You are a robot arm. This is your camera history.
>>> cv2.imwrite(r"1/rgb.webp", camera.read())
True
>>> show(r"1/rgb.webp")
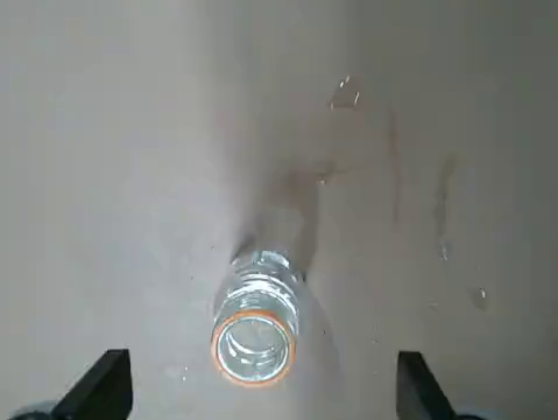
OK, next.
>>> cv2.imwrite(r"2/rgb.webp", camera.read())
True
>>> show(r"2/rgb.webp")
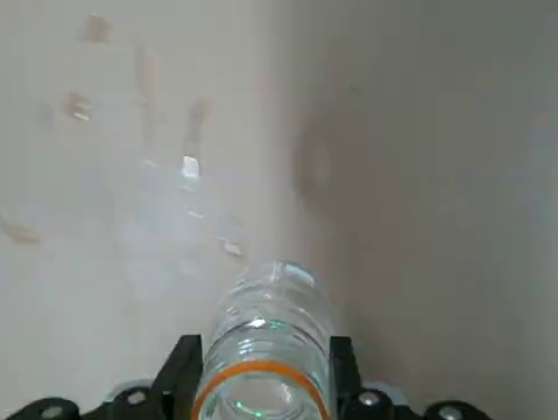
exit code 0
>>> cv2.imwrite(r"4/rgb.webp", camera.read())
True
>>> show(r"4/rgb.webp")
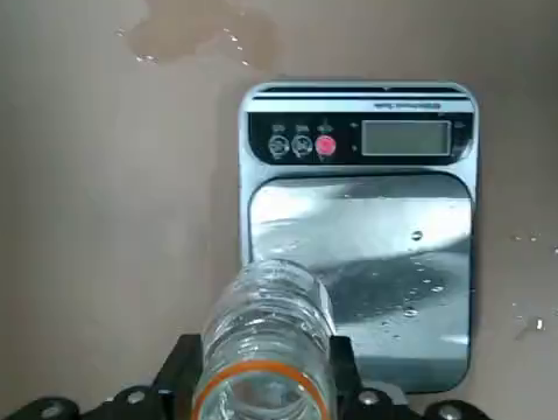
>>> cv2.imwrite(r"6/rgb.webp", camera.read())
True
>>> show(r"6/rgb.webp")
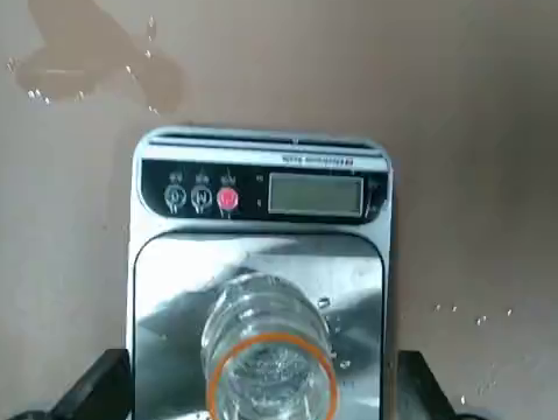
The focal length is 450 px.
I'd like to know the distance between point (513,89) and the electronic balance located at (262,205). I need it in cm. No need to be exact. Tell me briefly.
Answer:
approx 18 cm
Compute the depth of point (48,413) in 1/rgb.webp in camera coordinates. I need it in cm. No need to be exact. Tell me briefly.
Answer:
Its depth is about 10 cm.
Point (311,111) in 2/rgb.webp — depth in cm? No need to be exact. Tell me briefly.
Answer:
It's roughly 31 cm from the lens.
